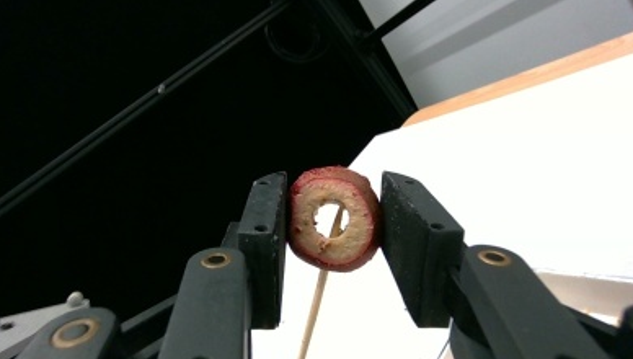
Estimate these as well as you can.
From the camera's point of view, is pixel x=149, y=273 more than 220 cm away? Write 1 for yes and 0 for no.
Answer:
0
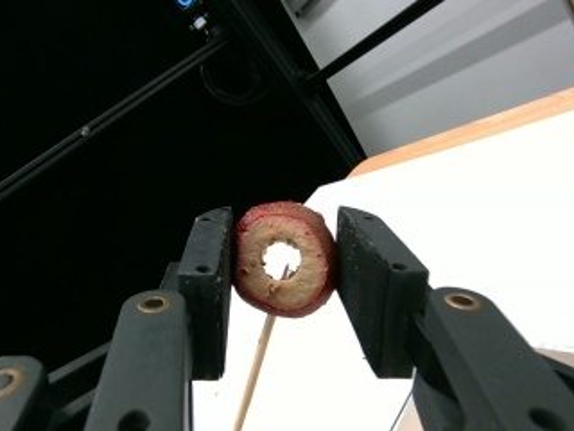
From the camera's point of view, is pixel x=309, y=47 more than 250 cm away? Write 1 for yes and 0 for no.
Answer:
0
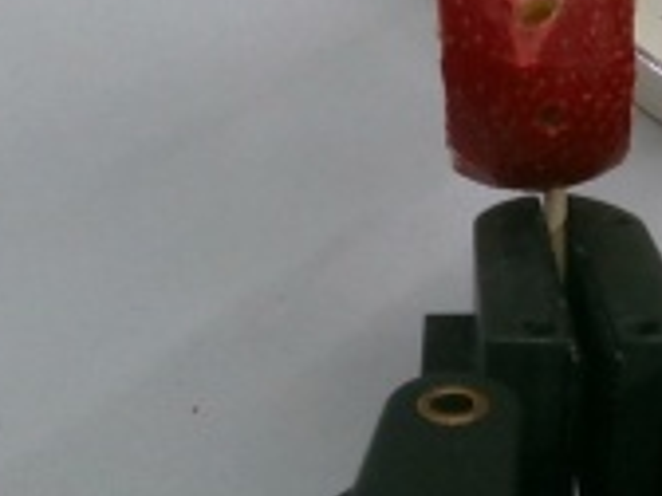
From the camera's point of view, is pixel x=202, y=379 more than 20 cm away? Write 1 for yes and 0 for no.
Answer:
0
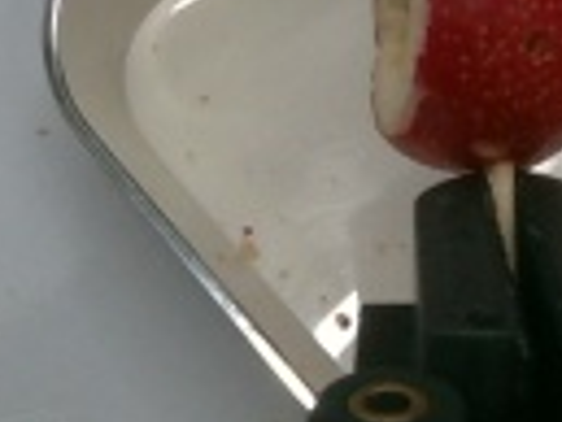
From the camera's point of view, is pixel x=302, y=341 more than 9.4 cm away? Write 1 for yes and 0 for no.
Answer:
1
